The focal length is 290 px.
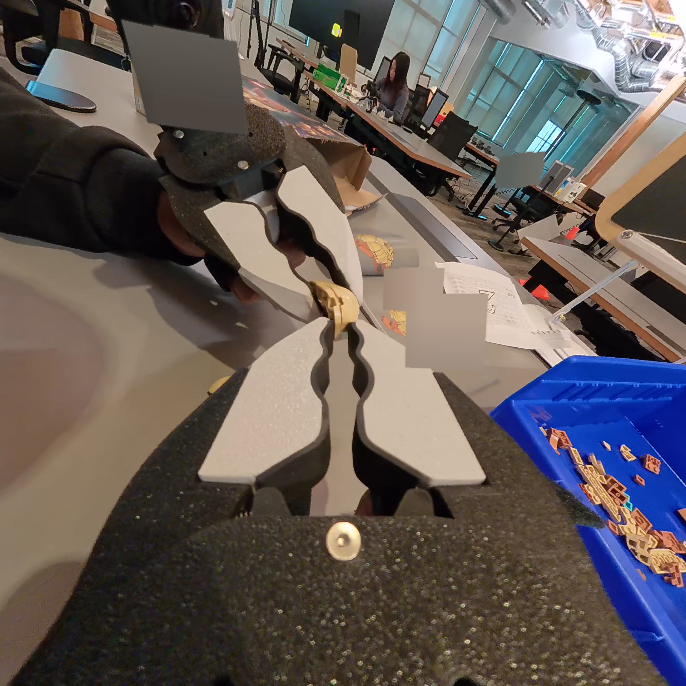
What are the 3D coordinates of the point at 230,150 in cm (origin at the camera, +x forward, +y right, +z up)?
(16.8, -6.6, 11.2)

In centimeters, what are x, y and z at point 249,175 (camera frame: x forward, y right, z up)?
(17.2, -5.5, 10.0)

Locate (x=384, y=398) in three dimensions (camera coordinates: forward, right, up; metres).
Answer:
(0.084, 0.012, -0.016)

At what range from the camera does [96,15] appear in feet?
3.81

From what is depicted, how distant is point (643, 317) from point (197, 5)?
1917 millimetres

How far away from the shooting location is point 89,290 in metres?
0.21

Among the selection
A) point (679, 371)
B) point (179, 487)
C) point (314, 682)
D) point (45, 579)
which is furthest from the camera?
point (679, 371)

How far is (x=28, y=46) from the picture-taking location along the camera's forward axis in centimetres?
136.0

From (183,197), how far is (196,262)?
110 mm

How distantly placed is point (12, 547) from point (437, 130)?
3.69 meters

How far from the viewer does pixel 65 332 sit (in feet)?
0.61

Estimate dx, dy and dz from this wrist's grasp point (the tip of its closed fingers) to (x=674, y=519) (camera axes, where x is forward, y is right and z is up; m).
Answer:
(0.140, 0.327, -0.184)

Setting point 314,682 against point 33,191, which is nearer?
point 314,682

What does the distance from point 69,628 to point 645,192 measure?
2.179ft

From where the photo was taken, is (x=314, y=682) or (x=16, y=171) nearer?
(x=314, y=682)

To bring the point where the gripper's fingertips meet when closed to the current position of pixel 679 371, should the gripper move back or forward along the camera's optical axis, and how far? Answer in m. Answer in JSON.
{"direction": "forward", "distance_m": 0.135}

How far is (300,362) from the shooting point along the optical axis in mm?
97

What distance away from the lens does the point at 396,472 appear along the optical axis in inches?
2.62

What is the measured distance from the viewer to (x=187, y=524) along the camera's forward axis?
0.180ft

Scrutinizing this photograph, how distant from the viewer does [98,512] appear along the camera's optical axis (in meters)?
0.14

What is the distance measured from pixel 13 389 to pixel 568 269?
1.86m

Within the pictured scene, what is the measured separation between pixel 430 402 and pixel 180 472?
65 millimetres

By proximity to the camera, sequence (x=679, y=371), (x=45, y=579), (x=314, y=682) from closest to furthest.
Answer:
(x=314, y=682) → (x=45, y=579) → (x=679, y=371)

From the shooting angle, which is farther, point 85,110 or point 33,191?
point 85,110

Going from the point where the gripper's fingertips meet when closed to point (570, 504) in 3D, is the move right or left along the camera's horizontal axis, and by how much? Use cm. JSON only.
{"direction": "right", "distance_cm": 12.7}

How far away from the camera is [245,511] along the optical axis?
6.1cm

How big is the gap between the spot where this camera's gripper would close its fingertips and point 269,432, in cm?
8.0
